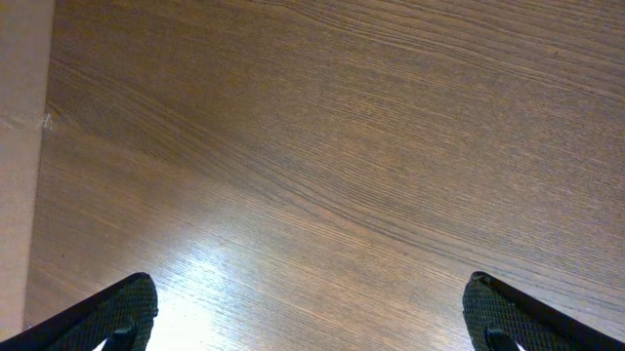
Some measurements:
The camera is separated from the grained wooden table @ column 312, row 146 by 30.0 centimetres.
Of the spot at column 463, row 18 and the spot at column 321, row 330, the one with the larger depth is the spot at column 321, row 330.
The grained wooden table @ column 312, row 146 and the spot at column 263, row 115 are 5.8 centimetres apart.
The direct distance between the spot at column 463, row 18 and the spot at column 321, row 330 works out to 31.7 centimetres.
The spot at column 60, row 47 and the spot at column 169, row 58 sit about 14.4 centimetres from each other.
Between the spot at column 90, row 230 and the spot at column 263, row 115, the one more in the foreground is the spot at column 263, row 115.
